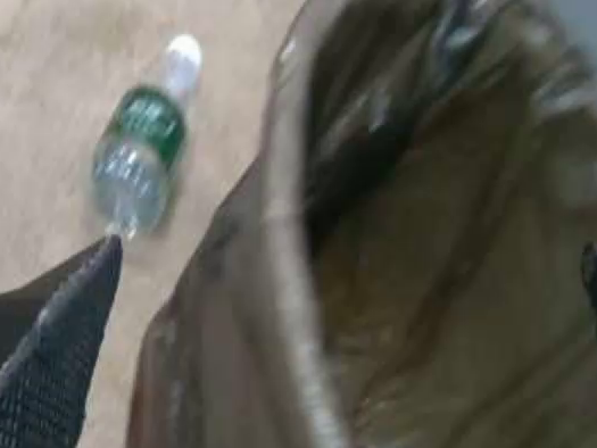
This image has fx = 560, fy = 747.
Input: Can you measure the surface at (x=160, y=19) to the bottle seen at (x=142, y=155)?
Output: Roughly 16.5 centimeters.
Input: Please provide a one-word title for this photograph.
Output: Cleanup
Input: Is the surface at (x=496, y=16) farther from the camera than the bottle seen at (x=142, y=155)?
Output: no
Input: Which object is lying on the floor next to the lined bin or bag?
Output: A clear plastic bottle is lying on the floor next to it.
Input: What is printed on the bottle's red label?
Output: The label is green, not red.
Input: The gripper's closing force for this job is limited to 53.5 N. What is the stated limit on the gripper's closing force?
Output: 53.5 N
